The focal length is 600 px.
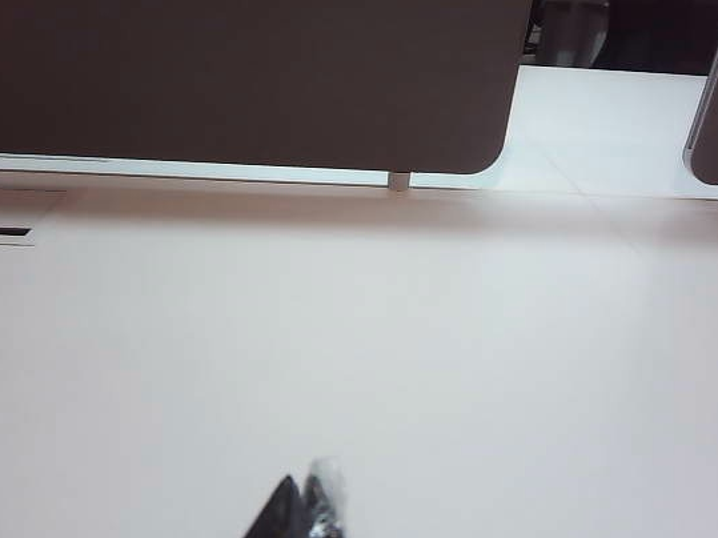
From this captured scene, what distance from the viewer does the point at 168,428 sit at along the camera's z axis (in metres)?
0.323

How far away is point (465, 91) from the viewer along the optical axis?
1.848ft

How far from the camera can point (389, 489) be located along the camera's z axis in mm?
298

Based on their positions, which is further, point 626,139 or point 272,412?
point 626,139

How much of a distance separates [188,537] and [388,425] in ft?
0.381

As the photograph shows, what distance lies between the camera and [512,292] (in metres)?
0.469

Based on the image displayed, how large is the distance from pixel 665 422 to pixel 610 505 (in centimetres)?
8.1

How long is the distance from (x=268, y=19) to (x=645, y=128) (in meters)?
0.650

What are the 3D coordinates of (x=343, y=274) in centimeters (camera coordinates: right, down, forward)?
(-1.3, 0.5, 47.4)

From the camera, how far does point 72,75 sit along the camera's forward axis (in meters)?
0.542

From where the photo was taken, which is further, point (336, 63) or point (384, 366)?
point (336, 63)

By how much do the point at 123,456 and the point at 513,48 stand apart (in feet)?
1.496

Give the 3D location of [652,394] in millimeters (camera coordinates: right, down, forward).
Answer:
(179, 77, 374)

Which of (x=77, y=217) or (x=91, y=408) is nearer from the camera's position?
(x=91, y=408)

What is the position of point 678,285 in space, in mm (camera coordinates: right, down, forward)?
(261, 13, 496)

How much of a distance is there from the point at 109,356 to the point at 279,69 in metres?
0.301

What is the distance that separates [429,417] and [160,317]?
0.191 meters

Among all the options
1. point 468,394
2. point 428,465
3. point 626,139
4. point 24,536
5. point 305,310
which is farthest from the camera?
point 626,139

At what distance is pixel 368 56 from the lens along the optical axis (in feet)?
1.778

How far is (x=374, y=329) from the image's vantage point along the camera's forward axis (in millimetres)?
412

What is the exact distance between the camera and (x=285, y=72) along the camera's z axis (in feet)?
1.795

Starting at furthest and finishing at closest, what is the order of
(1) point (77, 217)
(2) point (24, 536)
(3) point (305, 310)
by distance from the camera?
(1) point (77, 217), (3) point (305, 310), (2) point (24, 536)

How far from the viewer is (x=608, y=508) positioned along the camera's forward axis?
298mm
